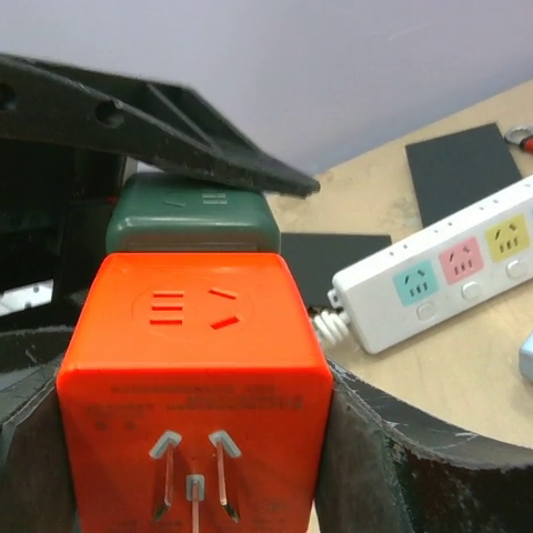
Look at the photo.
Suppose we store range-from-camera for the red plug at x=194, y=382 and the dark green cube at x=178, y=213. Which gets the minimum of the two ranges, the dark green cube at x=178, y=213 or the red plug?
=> the red plug
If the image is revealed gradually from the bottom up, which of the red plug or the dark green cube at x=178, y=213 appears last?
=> the dark green cube
